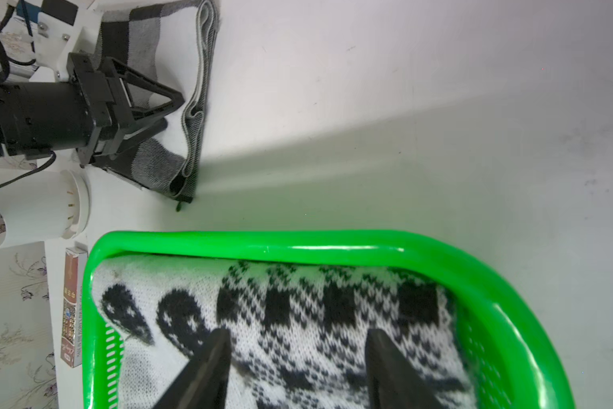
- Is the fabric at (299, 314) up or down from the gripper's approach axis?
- It's down.
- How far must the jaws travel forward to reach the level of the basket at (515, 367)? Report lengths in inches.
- 0.3 in in the pointing direction.
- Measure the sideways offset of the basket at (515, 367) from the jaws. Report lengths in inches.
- Best guess: 3.7 in right.
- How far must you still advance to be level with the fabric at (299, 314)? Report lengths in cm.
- 4.4 cm more.
